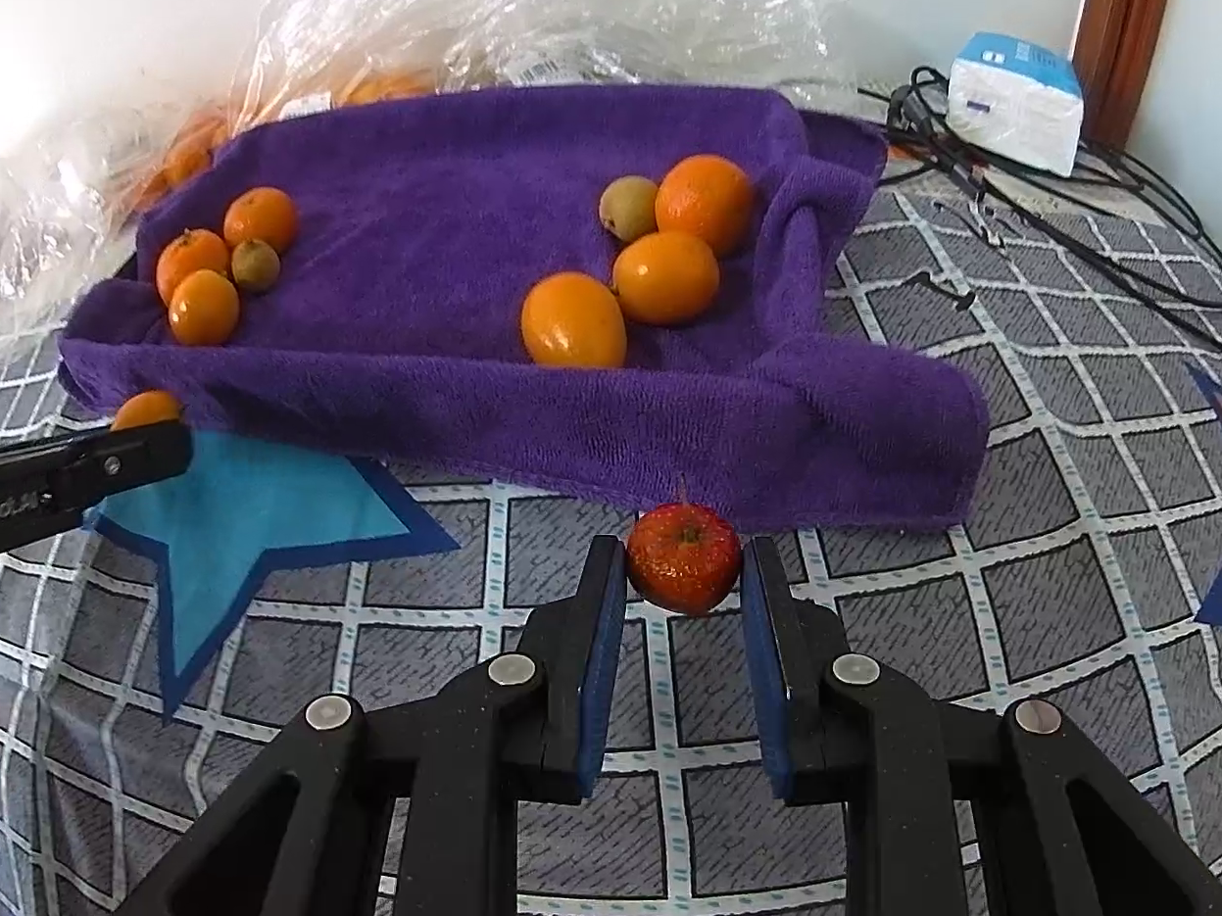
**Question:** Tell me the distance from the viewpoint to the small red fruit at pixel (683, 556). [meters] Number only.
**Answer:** 0.110

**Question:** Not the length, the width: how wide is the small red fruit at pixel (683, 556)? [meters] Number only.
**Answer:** 0.022

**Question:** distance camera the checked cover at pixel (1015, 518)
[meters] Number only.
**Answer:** 0.154

